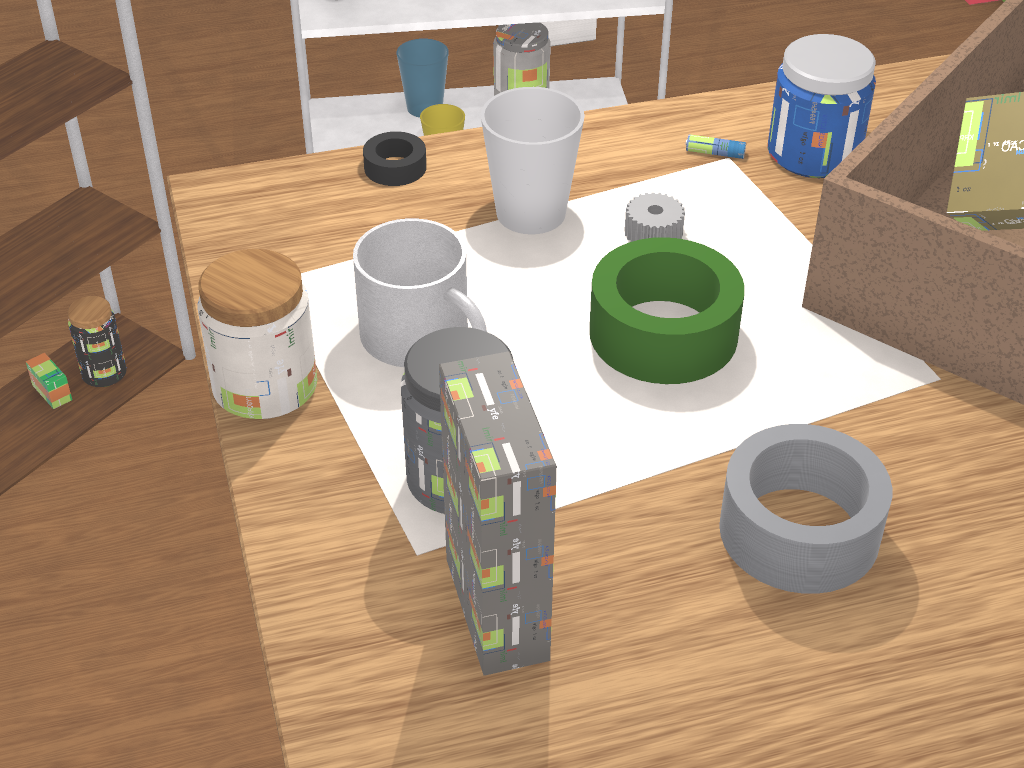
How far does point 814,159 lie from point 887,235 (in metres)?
0.21

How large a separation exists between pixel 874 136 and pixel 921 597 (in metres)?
0.36

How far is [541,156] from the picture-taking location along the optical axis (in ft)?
3.88

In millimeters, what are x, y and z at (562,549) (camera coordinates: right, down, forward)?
(33, 108, 1005)

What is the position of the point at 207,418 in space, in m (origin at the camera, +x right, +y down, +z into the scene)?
(-0.479, 0.054, 2.427)

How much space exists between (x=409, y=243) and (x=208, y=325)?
18.2 cm

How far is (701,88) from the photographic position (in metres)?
3.13

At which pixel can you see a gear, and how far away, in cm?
(654, 217), 122.7 cm

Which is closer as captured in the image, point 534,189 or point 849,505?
point 849,505

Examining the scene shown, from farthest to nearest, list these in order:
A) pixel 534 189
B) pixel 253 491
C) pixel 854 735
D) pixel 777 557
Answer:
pixel 534 189
pixel 253 491
pixel 777 557
pixel 854 735

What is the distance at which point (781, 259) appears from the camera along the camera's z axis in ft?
4.02

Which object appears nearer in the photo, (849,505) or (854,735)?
(854,735)

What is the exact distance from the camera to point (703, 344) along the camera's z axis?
3.606 ft

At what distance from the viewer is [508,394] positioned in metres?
0.86

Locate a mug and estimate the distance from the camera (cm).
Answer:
(410, 306), 109.1 cm

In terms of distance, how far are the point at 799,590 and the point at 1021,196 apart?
1.184ft

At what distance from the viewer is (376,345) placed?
3.701ft

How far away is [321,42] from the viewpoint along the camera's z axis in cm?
325.3

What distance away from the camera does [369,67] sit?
10.438 feet
